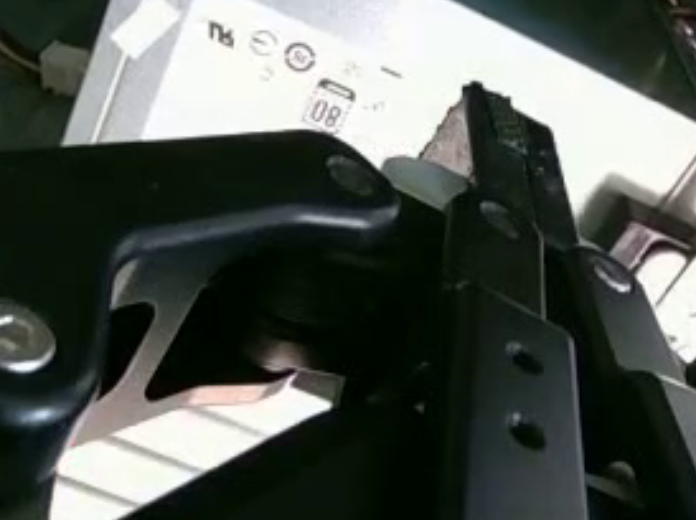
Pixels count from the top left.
Q: Give the depth of the spot at <547, 176> relative to the camera. Tell me briefly.
A: 14.7 cm or so.
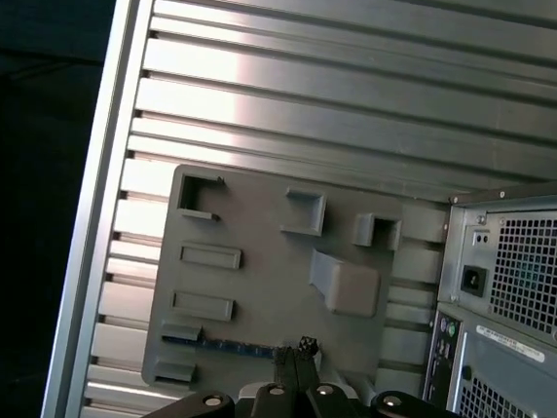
Q: Give the depth of the spot at <49, 335> relative to the camera. Tell me briefly.
A: 114.2 cm or so.
